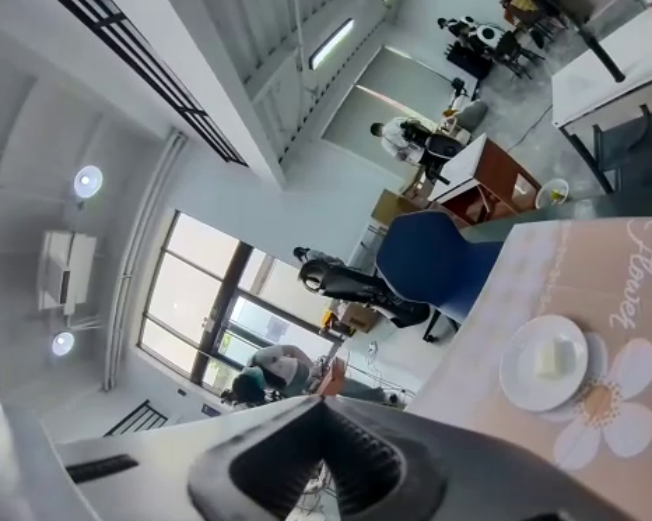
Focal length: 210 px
Looking at the spot at pixel (353, 168) and the spot at pixel (192, 119), the one further back is the spot at pixel (353, 168).
Looking at the spot at pixel (326, 266) and the spot at pixel (434, 375), the one further back is the spot at pixel (326, 266).
A straight line from the spot at pixel (353, 168) to the spot at pixel (326, 266) would be 3.08 m long.
Straight-line distance, the spot at pixel (434, 375) to the spot at pixel (224, 172): 4.31 m.
